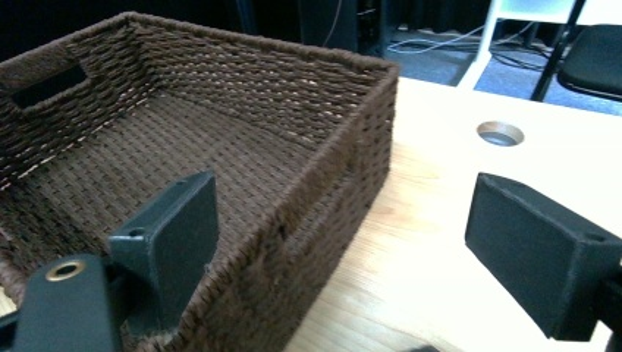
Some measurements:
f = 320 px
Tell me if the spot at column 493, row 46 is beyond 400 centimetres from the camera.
no

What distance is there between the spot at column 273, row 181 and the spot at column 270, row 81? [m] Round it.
0.11 metres

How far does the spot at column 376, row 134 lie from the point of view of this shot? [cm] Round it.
25 centimetres

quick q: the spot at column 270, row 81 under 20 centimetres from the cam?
no

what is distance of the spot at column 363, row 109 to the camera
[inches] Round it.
8 inches

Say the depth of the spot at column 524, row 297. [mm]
75 millimetres

